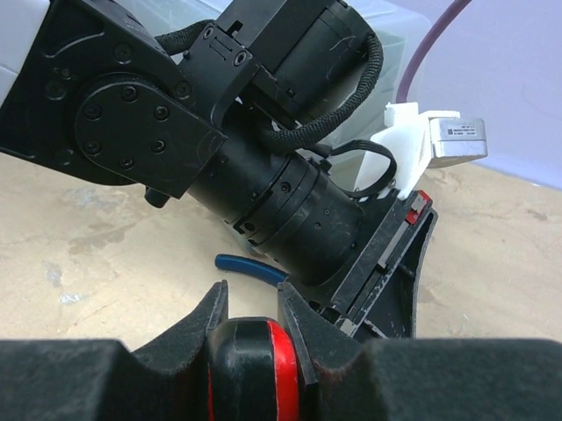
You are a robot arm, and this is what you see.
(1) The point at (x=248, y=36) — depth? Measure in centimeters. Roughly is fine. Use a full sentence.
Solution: The z-distance from the camera to the point at (x=248, y=36) is 17 centimeters.
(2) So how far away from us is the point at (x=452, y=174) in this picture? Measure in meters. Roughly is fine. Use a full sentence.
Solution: From the lens, the point at (x=452, y=174) is about 0.53 meters away.
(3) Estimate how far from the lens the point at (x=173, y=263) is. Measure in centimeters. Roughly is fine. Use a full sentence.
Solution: The camera sees the point at (x=173, y=263) at a depth of 39 centimeters.
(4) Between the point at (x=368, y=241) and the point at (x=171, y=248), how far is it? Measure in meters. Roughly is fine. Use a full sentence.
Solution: The point at (x=171, y=248) and the point at (x=368, y=241) sit about 0.25 meters from each other.
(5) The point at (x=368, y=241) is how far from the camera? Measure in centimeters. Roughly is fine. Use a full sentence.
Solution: The camera sees the point at (x=368, y=241) at a depth of 21 centimeters.
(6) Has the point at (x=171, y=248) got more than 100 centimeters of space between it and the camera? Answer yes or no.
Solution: No
